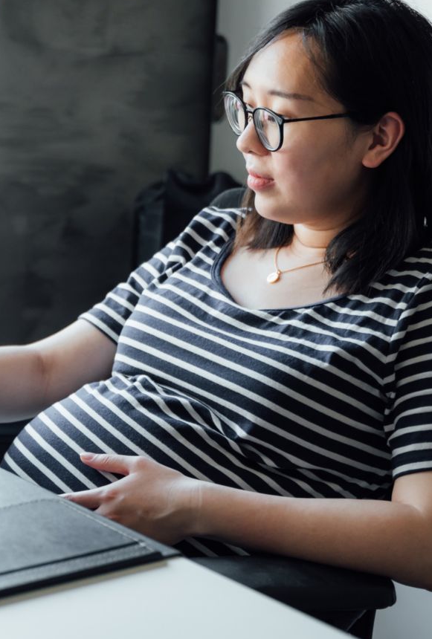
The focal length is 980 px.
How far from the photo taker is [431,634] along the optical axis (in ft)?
5.90

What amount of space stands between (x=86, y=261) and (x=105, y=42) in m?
0.59

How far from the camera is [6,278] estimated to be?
260 cm

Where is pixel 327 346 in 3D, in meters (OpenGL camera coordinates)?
(0.14, -0.03, -1.24)

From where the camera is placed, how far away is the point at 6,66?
8.13 feet

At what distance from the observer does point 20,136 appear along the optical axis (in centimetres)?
254

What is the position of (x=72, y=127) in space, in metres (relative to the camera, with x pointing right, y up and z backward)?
(-0.38, 0.51, -2.60)

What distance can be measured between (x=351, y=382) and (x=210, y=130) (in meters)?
1.68

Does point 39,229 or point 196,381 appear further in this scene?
point 39,229

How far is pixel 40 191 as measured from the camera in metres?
2.59

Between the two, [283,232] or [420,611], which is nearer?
[283,232]

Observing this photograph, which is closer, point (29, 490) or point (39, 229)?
point (29, 490)

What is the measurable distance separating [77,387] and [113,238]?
125 centimetres

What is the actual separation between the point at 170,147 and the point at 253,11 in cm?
45

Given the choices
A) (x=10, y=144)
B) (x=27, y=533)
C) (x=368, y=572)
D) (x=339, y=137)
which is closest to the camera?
(x=27, y=533)

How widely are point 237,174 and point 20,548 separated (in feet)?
6.29

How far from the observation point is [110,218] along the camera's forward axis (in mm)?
2715

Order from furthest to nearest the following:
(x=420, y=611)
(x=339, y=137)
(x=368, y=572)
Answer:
(x=420, y=611) > (x=339, y=137) > (x=368, y=572)

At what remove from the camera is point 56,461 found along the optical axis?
51.8 inches

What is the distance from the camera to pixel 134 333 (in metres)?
1.42

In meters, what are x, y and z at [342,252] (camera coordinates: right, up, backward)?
(0.17, 0.09, -1.34)

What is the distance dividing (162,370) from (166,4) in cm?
160

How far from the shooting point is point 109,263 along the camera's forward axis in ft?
8.99
